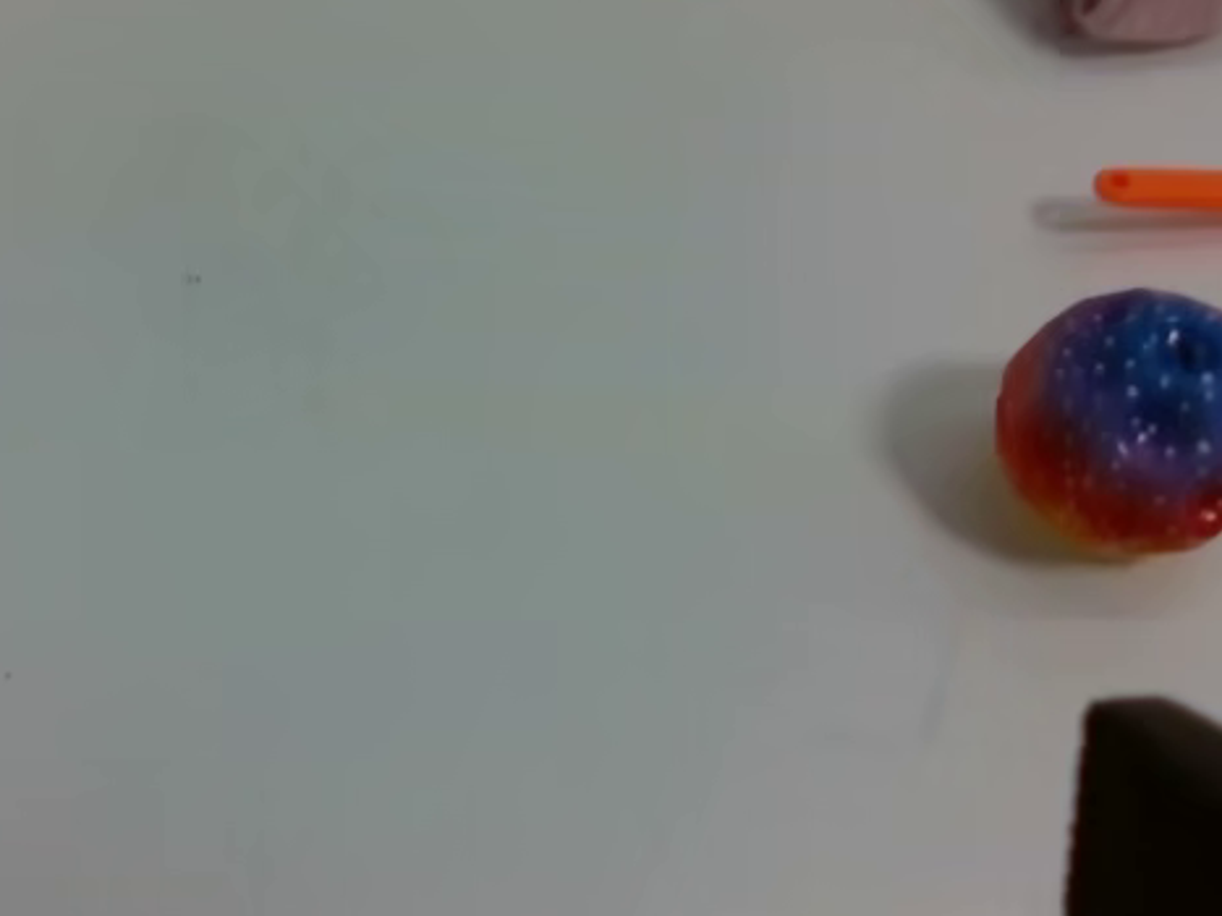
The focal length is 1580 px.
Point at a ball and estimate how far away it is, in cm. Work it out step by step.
Position in the image: (1118, 420)
Endpoints: (1112, 294), (1112, 550)
Span in the image = 550 - 294 = 256 px
Physical span ≈ 6.7 cm
Depth = focal length · physical span / span in the image = 1580 · 6.7 / 256 = 41.4 cm
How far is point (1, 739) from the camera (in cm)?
39.5
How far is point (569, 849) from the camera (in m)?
0.380
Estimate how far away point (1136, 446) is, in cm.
40.1
